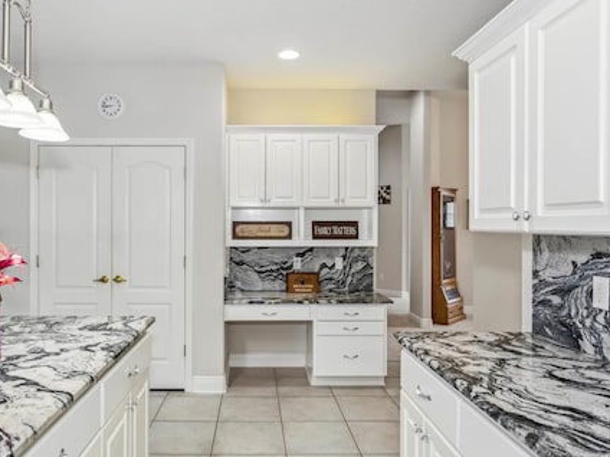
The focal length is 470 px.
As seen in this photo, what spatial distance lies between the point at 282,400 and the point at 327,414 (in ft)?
1.44

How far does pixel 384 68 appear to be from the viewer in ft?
13.8

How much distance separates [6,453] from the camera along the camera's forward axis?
3.20 ft

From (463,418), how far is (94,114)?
364 centimetres

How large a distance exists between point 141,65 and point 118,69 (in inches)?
8.1

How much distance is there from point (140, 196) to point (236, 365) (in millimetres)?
1957

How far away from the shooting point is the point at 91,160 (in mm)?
3869

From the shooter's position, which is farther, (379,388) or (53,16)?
(379,388)

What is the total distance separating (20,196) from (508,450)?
13.1ft

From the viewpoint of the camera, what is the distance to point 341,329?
4.14 m

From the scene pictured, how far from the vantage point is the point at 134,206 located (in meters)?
3.92

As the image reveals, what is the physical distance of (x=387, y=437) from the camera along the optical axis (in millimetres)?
3225

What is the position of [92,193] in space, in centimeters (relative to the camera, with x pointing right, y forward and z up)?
(-184, 388, 31)

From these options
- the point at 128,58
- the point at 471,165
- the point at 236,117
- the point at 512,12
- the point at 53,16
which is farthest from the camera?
the point at 236,117

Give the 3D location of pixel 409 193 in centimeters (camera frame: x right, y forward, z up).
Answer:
(159, 747, 55)

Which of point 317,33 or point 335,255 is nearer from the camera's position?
point 317,33

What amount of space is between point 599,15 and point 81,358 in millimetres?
2024

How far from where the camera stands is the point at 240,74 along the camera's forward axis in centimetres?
421

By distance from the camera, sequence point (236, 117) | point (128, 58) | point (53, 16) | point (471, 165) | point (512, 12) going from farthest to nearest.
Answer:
1. point (236, 117)
2. point (128, 58)
3. point (53, 16)
4. point (471, 165)
5. point (512, 12)

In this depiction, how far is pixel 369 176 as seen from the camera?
4423 millimetres

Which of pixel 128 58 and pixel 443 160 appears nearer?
pixel 128 58

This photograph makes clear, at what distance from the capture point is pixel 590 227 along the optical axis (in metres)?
1.50

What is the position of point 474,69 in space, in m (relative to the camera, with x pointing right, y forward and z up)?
(0.76, 2.20, 0.72)
